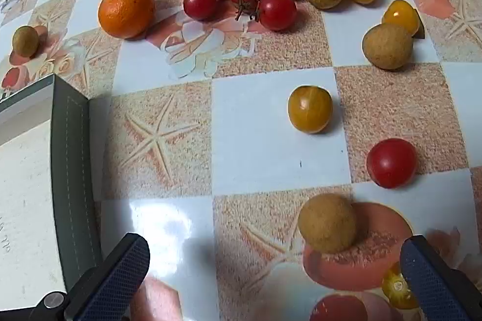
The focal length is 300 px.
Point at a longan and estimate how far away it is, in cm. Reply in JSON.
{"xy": [327, 222], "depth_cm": 11.6}
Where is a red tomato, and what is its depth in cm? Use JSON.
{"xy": [391, 163], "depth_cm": 12.2}
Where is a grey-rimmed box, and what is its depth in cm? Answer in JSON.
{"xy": [70, 168], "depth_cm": 13.3}
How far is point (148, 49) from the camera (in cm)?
17.3
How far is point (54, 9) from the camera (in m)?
0.202
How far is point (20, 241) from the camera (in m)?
0.138
